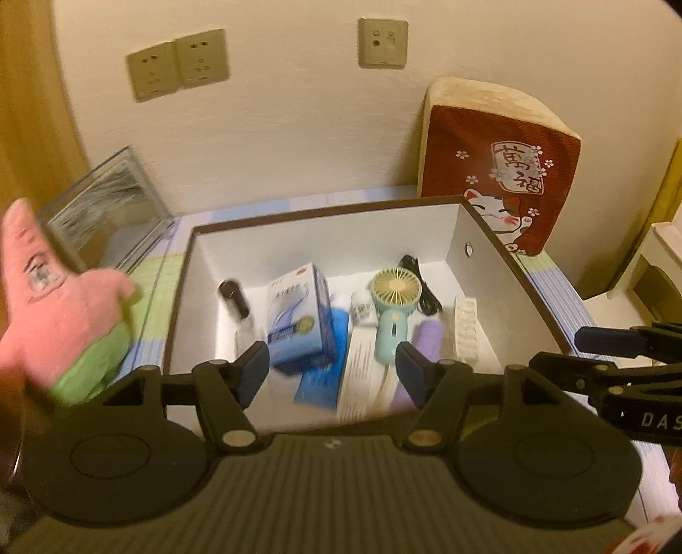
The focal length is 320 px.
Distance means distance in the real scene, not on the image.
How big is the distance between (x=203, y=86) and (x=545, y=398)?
564 millimetres

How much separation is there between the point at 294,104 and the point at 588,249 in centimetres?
117.9

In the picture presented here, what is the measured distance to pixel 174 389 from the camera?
8.4cm

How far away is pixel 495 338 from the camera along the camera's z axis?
34.5 cm

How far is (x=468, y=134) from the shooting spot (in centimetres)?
37.1

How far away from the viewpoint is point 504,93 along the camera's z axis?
0.402 meters

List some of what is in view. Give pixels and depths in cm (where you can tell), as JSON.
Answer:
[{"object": "blue carton", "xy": [301, 315], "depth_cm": 33.7}, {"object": "cable", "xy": [428, 302]}, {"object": "box", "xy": [324, 215], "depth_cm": 37.4}, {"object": "fan", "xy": [394, 305], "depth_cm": 37.1}]

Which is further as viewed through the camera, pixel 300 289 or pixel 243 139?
pixel 243 139

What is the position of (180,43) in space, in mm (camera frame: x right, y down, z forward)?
(-240, -359, 365)

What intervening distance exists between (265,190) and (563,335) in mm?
535

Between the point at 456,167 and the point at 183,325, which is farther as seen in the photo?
the point at 456,167

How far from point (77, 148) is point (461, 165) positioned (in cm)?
65.1

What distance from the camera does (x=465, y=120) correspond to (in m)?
0.358

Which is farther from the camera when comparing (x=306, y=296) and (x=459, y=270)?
(x=459, y=270)

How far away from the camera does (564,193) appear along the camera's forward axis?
37.2 centimetres

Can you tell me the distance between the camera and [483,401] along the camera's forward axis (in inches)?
3.11

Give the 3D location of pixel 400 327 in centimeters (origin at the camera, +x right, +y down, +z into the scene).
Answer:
(7.7, 6.5, 35.2)

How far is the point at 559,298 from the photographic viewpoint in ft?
1.328
